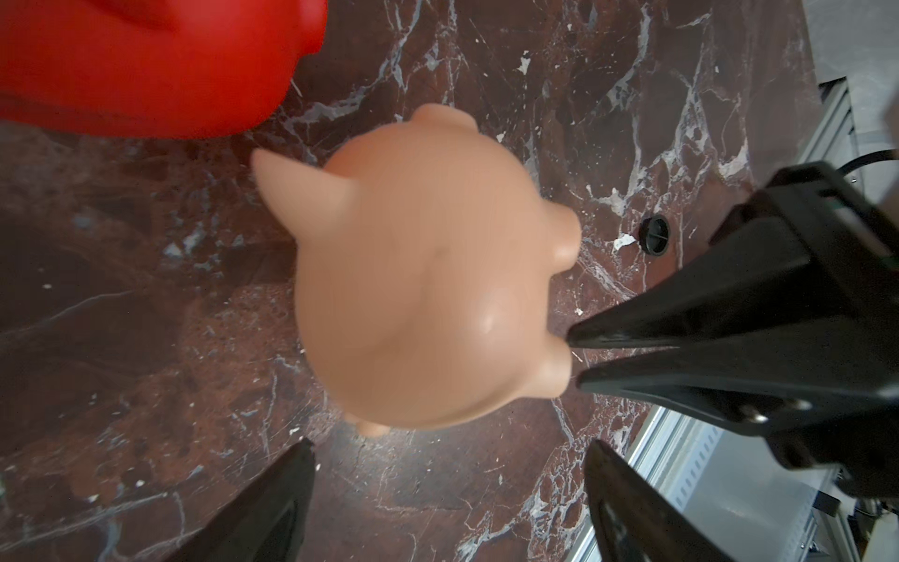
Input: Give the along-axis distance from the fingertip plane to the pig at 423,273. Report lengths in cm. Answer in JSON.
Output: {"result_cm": 2.1}
